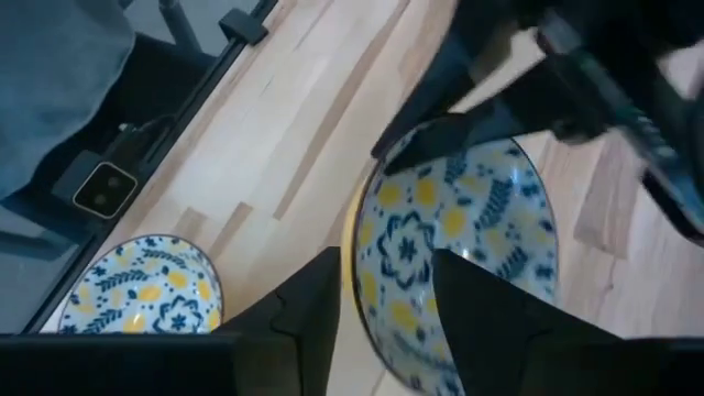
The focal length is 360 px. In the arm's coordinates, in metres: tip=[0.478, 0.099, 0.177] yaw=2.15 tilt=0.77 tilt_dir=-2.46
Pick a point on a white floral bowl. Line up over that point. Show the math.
White floral bowl: pixel (147, 290)
Where the gripper would land: (397, 317)
Offset right in the image: about -0.197 m
Offset up in the image: about 0.020 m
Image right, in the arm's axes = (cos(yaw), sin(yaw)) = (cos(2.15), sin(2.15)) = (-0.547, 0.837)
Image up, in the arm's axes = (-sin(yaw), cos(yaw)) = (-0.837, -0.547)
Move = offset right * image right + offset up * image up = -0.197 * (-0.547, 0.837) + 0.020 * (-0.837, -0.547) = (0.091, -0.176) m
Goal = tip + move = (0.478, 0.099) + (0.091, -0.176) = (0.569, -0.077) m
Length of the move = sqrt(0.091^2 + (-0.176)^2) = 0.198 m
Lined up already (within 0.02 m)? 0.198 >= 0.02, so no
